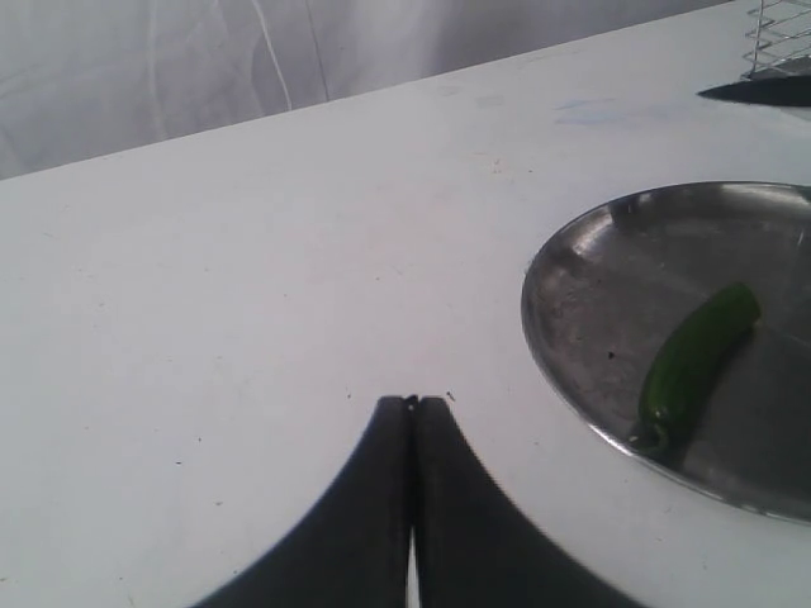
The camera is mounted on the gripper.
<question>How far away from the viewer does the steel plate sit in metres? Leave out the unit.</question>
<answer>0.375</answer>
<question>0.02 m wide hole, the vegetable pass or not</question>
<answer>No</answer>
<question>Depth reading at the vegetable in metres? Leave out the unit.</question>
<answer>0.294</answer>
